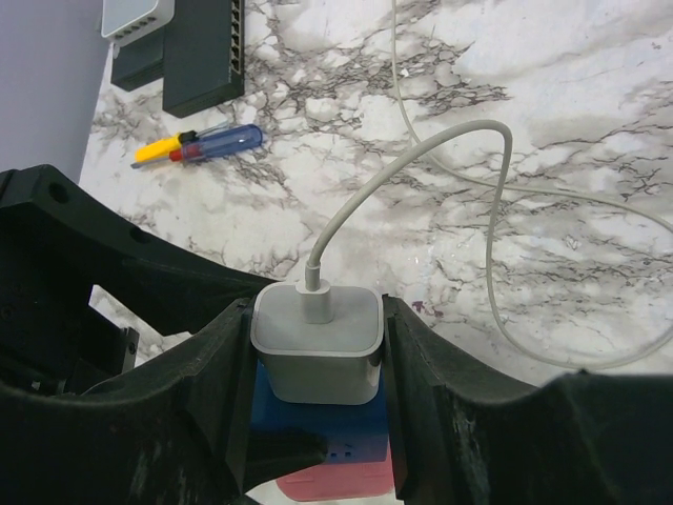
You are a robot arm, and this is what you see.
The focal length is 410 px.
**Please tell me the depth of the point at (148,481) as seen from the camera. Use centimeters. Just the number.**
6.4

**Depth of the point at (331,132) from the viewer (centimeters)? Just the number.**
37.9

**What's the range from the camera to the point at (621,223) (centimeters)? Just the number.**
26.3

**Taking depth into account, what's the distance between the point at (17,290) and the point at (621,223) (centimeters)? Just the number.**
31.7

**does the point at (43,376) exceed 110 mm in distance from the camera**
Yes.

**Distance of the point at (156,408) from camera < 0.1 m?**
Yes.

